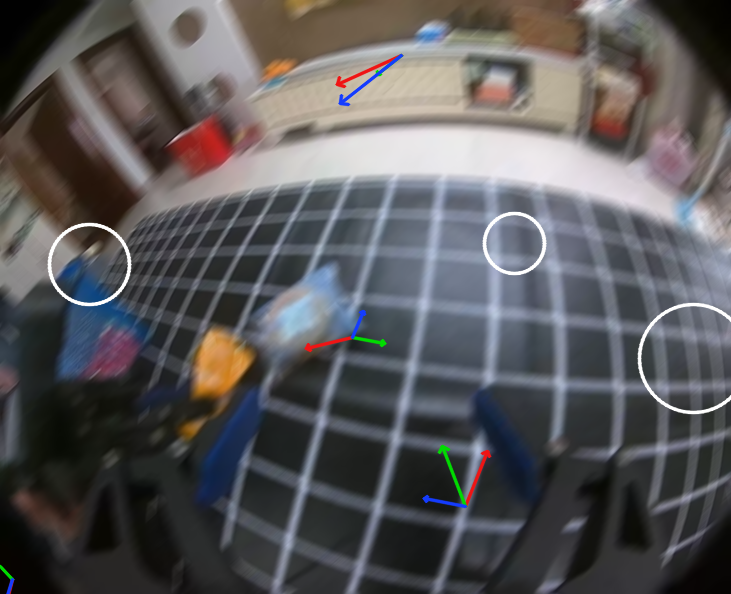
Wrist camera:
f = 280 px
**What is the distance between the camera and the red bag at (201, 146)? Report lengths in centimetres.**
142 cm.

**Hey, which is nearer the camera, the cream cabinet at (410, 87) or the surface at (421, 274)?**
The surface at (421, 274).

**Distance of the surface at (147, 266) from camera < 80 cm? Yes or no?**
Yes.

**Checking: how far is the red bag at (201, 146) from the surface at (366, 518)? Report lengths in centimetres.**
211 cm.

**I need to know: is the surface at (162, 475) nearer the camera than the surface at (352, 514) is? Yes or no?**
Yes.

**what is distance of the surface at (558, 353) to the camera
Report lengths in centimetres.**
16 cm.

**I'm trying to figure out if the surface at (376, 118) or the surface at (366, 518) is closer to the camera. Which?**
The surface at (366, 518).

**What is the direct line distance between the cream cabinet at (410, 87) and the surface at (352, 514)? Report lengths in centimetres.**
149 cm.

